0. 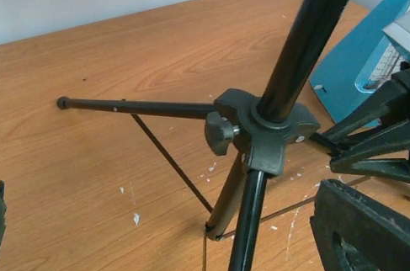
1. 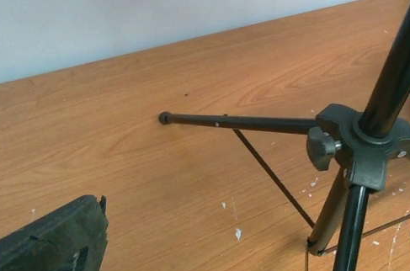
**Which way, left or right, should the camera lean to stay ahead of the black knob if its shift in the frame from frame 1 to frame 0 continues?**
left

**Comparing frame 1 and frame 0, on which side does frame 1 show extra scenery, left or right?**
left

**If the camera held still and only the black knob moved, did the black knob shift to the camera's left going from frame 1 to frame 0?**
yes

